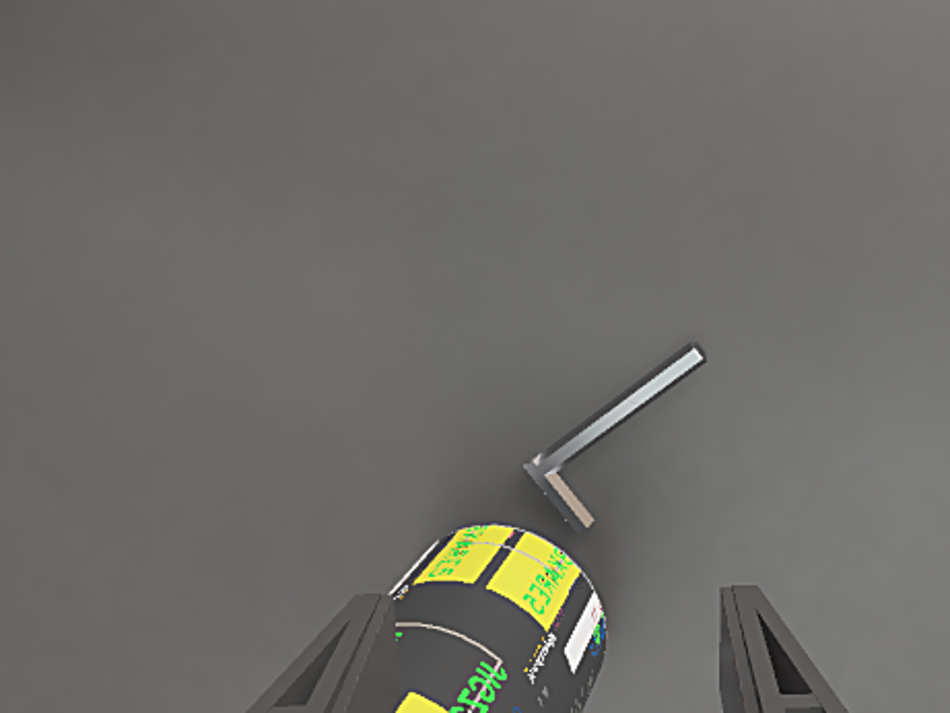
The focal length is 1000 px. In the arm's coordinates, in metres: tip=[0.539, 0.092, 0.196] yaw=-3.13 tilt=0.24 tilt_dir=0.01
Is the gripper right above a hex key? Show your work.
Hex key: pixel (604, 425)
Where the gripper would land: (722, 333)
Offset right in the image ≈ -0.036 m
Offset up in the image ≈ -0.031 m
Image right, in the arm's axes = (cos(yaw), sin(yaw)) = (cos(-3.13), sin(-3.13)) = (-1.000, -0.012)
Image up, in the arm's axes = (-sin(yaw), cos(yaw)) = (0.012, -1.000)
Move = offset right × image right + offset up × image up = -0.036 × (-1.000, -0.012) + (-0.031) × (0.012, -1.000) = (0.036, 0.031) m
Goal = tip + move = (0.539, 0.092) + (0.036, 0.031) = (0.575, 0.123) m
Distance to move = √(0.036² + 0.031²) = 0.048 m
Lined up (within 0.02 m)? 0.048 ≥ 0.02, so no
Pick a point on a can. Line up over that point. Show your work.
Can: pixel (493, 650)
Where the gripper would land: (722, 333)
Offset right in the image ≈ -0.055 m
Offset up in the image ≈ -0.077 m
Image right, in the arm's axes = (cos(yaw), sin(yaw)) = (cos(-3.13), sin(-3.13)) = (-1.000, -0.012)
Image up, in the arm's axes = (-sin(yaw), cos(yaw)) = (0.012, -1.000)
Move = offset right × image right + offset up × image up = -0.055 × (-1.000, -0.012) + (-0.077) × (0.012, -1.000) = (0.054, 0.078) m
Goal = tip + move = (0.539, 0.092) + (0.054, 0.078) = (0.593, 0.170) m
Distance to move = √(0.054² + 0.078²) = 0.095 m
Lined up already (within 0.02 m)? 0.095 ≥ 0.02, so no
